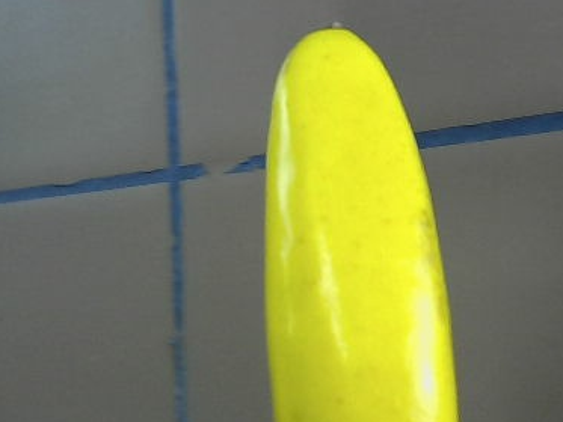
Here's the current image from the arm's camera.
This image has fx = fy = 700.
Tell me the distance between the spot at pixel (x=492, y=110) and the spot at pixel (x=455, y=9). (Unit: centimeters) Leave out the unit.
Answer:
6.4
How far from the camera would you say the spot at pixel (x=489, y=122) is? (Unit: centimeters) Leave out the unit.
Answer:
37.7
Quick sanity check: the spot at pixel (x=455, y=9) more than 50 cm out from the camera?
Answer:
no
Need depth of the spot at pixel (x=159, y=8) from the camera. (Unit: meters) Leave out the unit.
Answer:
0.494
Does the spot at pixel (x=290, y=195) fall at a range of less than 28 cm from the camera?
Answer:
yes
